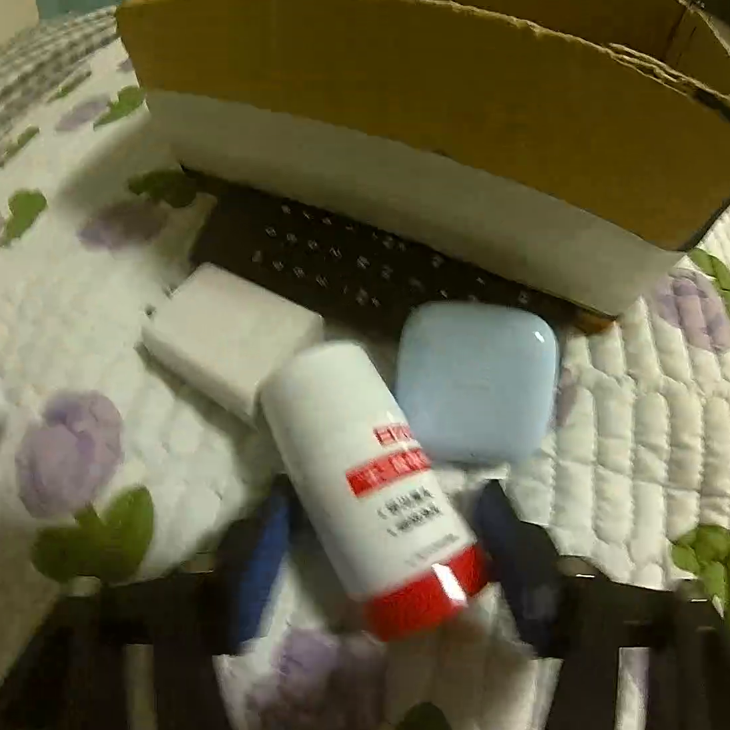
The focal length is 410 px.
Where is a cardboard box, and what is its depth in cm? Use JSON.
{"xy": [456, 85], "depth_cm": 8.1}
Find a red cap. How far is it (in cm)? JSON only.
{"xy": [424, 597], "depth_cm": 8.1}
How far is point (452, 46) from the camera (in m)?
0.072
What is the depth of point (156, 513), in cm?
10.6
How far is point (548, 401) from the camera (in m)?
0.117
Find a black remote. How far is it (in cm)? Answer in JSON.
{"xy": [362, 265], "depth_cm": 14.0}
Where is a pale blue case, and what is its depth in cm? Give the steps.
Location: (476, 382)
Opposite edges: (466, 470), (485, 303)
Size in the image = √((485 - 466)² + (470 - 303)²) = 168 px
Physical size ≈ 5.2 cm
Distance = focal length × physical size / size in the image = 410 × 5.2 / 168 = 12.7 cm
